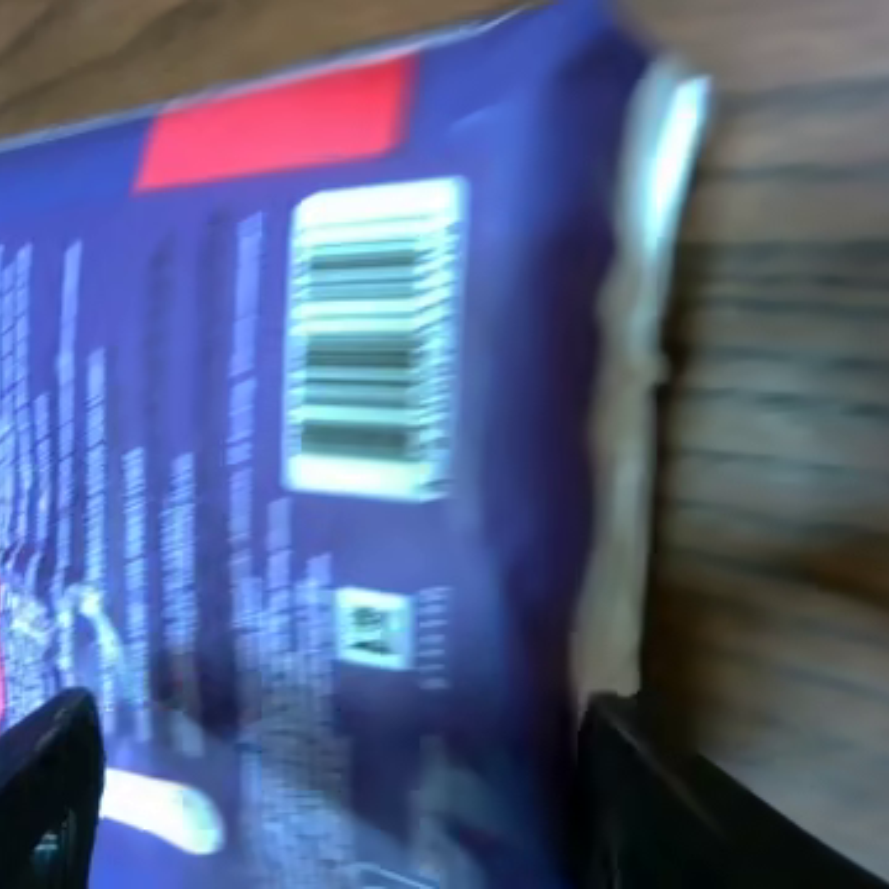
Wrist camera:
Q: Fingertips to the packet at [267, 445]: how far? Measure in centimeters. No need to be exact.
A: Roughly 4 centimeters.
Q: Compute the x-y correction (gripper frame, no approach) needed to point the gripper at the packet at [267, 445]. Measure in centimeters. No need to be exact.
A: Left 1 centimeter; up 3 centimeters.
